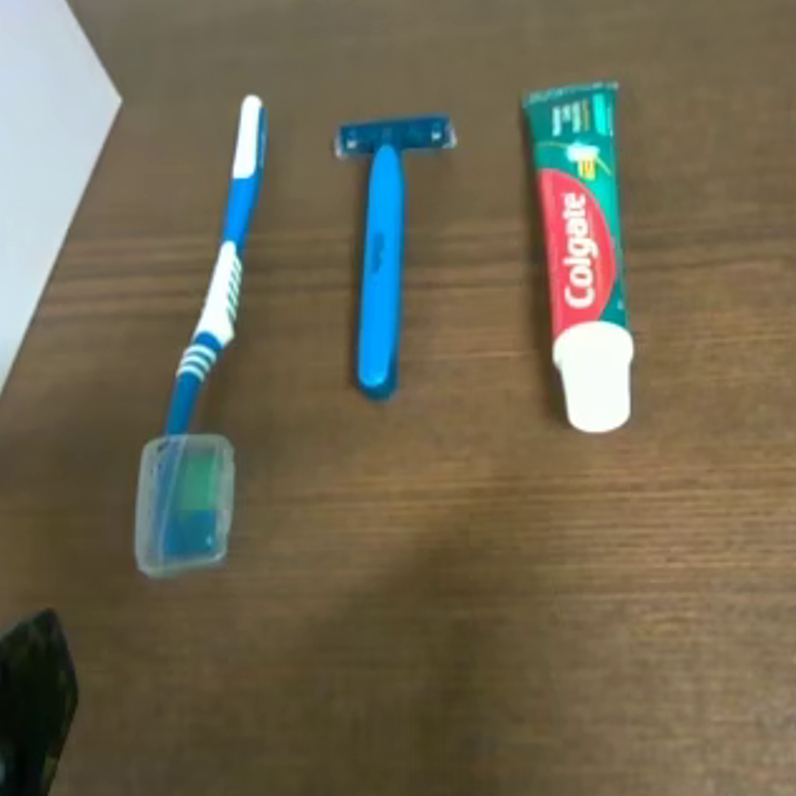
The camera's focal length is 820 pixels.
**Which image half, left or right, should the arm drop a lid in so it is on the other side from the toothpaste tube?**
left

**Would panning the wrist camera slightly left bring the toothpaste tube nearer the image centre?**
no

